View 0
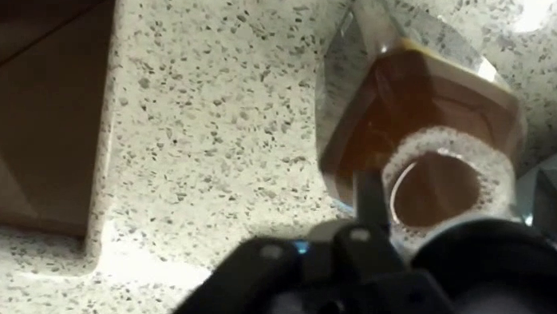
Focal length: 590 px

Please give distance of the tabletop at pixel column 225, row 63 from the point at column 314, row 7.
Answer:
5.6 cm
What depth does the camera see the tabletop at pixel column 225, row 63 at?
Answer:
31.9 cm
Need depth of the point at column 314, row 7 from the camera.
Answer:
30.4 cm
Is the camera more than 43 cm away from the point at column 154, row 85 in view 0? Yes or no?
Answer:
no
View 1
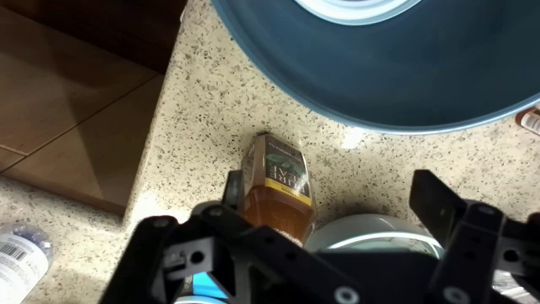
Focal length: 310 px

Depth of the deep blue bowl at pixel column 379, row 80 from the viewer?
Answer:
25.3 cm
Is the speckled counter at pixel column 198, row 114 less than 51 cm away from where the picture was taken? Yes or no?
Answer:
yes
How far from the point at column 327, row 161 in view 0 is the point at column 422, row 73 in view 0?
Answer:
4.7 cm
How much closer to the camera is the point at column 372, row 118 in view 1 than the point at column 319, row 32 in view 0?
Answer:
9.3 cm
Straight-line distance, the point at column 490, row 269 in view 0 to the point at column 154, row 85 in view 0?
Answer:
24.0 cm
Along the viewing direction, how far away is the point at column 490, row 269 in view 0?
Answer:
12.3 cm
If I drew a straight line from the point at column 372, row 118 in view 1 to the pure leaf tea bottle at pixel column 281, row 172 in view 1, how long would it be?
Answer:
9.4 cm
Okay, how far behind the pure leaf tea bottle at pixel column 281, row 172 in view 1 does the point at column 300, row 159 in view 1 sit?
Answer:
5.1 cm
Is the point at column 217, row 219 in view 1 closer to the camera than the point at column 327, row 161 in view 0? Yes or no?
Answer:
yes
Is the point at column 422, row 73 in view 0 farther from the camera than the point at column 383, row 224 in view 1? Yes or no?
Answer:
no
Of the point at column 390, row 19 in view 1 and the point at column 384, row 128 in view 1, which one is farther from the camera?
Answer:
the point at column 390, row 19 in view 1
